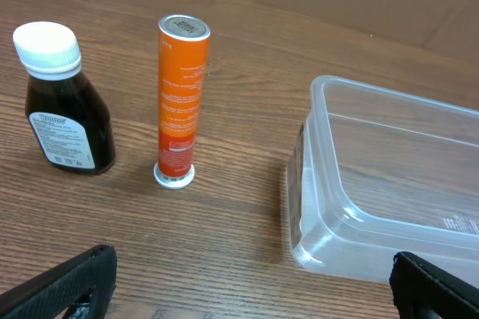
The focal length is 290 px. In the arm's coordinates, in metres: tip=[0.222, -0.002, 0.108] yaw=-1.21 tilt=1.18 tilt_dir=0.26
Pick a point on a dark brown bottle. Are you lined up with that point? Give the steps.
Dark brown bottle: pixel (67, 114)
Going straight down, the gripper lands: below the image
Error right in the image: about -0.108 m
Error up in the image: about 0.104 m
Image right, in the arm's axes = (cos(yaw), sin(yaw)) = (cos(-1.21), sin(-1.21)) = (0.353, -0.936)
Image up, in the arm's axes = (-sin(yaw), cos(yaw)) = (0.936, 0.353)
Move = error right * image right + error up * image up = -0.108 * (0.353, -0.936) + 0.104 * (0.936, 0.353) = (0.059, 0.138) m
New position = tip + move = (0.222, -0.002) + (0.059, 0.138) = (0.281, 0.136) m
Length of the move = sqrt(0.059^2 + 0.138^2) = 0.150 m
Lined up (within 0.02 m)? 0.150 >= 0.02, so no
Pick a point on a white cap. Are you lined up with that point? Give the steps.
White cap: pixel (45, 43)
Going straight down, the gripper lands: below the image
Error right in the image: about -0.114 m
Error up in the image: about 0.112 m
Image right, in the arm's axes = (cos(yaw), sin(yaw)) = (cos(-1.21), sin(-1.21)) = (0.353, -0.936)
Image up, in the arm's axes = (-sin(yaw), cos(yaw)) = (0.936, 0.353)
Move = error right * image right + error up * image up = -0.114 * (0.353, -0.936) + 0.112 * (0.936, 0.353) = (0.065, 0.146) m
New position = tip + move = (0.222, -0.002) + (0.065, 0.146) = (0.287, 0.144) m
Length of the move = sqrt(0.065^2 + 0.146^2) = 0.160 m
Lined up (within 0.02 m)? 0.160 >= 0.02, so no
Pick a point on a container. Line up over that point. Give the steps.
Container: pixel (184, 31)
Going straight down, the gripper lands: below the image
Error right in the image: about -0.041 m
Error up in the image: about 0.113 m
Image right, in the arm's axes = (cos(yaw), sin(yaw)) = (cos(-1.21), sin(-1.21)) = (0.353, -0.936)
Image up, in the arm's axes = (-sin(yaw), cos(yaw)) = (0.936, 0.353)
Move = error right * image right + error up * image up = -0.041 * (0.353, -0.936) + 0.113 * (0.936, 0.353) = (0.091, 0.078) m
New position = tip + move = (0.222, -0.002) + (0.091, 0.078) = (0.313, 0.076) m
Length of the move = sqrt(0.091^2 + 0.078^2) = 0.120 m
Already lined up (within 0.02 m)? 0.120 >= 0.02, so no
